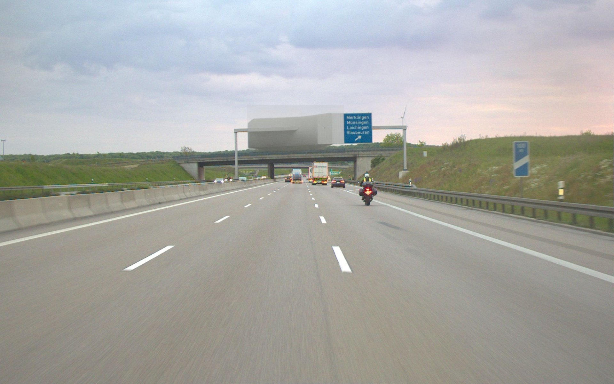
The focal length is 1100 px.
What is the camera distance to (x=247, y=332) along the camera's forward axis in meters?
10.6

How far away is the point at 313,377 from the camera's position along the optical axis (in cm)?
827

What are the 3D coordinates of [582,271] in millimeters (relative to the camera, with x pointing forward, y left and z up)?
(17566, -4448, -1335)

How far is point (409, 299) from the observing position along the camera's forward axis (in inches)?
531

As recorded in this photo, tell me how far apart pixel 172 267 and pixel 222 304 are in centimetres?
531

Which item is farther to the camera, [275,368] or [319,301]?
[319,301]

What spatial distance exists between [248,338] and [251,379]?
2059 mm

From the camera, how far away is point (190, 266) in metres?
18.0

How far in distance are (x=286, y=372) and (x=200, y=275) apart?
8144mm

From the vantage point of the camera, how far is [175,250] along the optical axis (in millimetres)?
21583

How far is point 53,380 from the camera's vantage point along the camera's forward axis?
8106 mm

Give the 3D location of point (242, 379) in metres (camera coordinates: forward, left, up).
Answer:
(8.18, 0.46, -1.42)

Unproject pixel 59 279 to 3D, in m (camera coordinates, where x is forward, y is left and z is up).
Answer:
(15.70, 3.52, -1.30)

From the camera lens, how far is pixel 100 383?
799 centimetres

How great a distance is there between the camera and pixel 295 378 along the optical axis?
8171 millimetres

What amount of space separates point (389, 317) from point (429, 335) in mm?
1287

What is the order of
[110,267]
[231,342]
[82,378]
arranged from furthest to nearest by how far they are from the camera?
[110,267], [231,342], [82,378]

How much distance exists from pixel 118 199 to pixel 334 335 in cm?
3429

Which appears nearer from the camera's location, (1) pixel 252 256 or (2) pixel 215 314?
(2) pixel 215 314

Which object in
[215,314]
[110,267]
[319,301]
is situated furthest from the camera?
[110,267]

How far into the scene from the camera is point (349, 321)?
449 inches

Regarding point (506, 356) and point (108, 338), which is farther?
point (108, 338)

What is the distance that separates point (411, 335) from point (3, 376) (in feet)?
12.7
